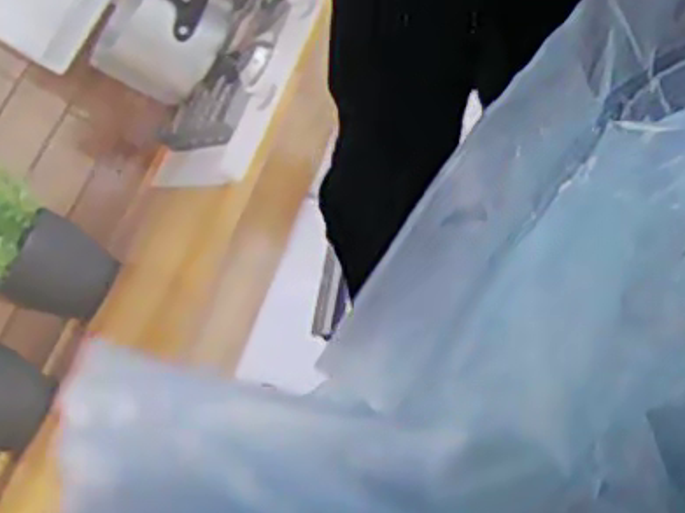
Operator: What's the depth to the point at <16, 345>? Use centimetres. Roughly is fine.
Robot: It's 52 cm away.
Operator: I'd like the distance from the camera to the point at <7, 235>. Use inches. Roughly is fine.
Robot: Maybe 21 in.
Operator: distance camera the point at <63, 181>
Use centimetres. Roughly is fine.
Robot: It's roughly 57 cm from the lens.
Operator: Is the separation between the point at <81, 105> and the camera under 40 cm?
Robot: no
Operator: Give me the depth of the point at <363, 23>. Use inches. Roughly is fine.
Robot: It's roughly 6 in from the lens.
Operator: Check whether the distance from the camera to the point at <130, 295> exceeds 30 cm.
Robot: yes
